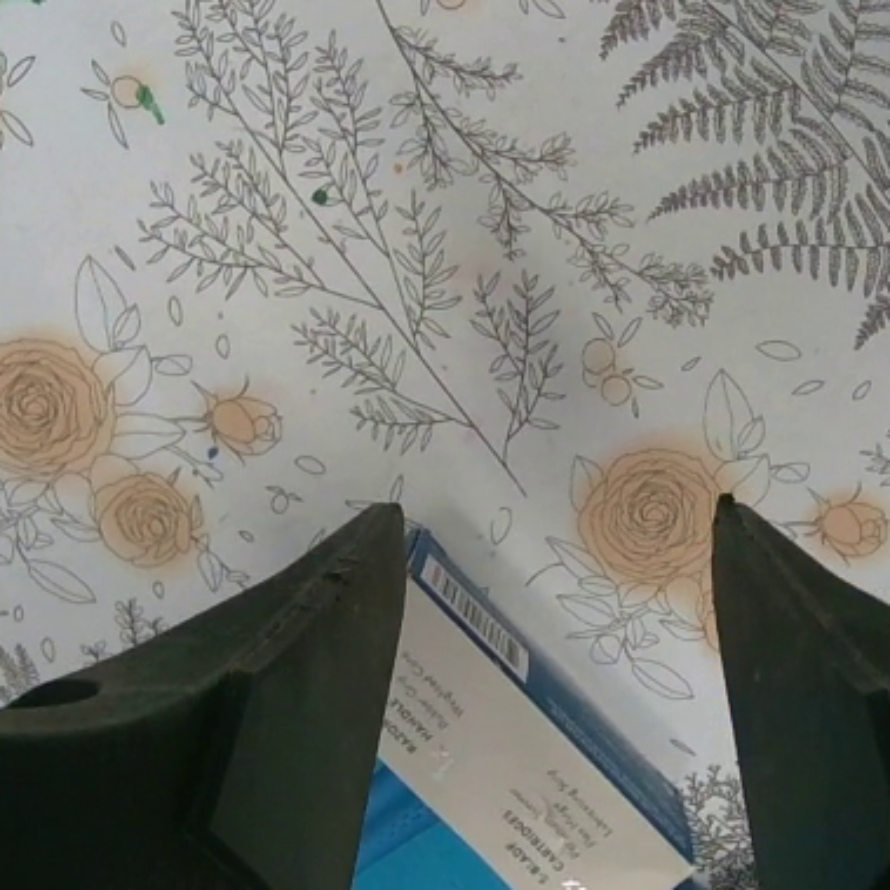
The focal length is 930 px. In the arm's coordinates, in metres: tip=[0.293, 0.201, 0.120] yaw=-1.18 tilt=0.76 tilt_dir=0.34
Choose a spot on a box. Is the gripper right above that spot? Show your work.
Box: at (522, 830)
Spot straight below the gripper: (546, 429)
Gap right in the image ≈ -0.007 m
Gap up in the image ≈ -0.100 m
Image right, in the arm's axes = (cos(yaw), sin(yaw)) = (cos(-1.18), sin(-1.18)) = (0.381, -0.925)
Image up, in the arm's axes = (-sin(yaw), cos(yaw)) = (0.925, 0.381)
Move = gap right × image right + gap up × image up = -0.007 × (0.381, -0.925) + (-0.100) × (0.925, 0.381) = (-0.095, -0.032) m
Target = tip + move = (0.293, 0.201) + (-0.095, -0.032) = (0.198, 0.169) m
Distance to move = √((-0.095)² + (-0.032)²) = 0.100 m
Lined up (within 0.02 m)? 0.100 ≥ 0.02, so no
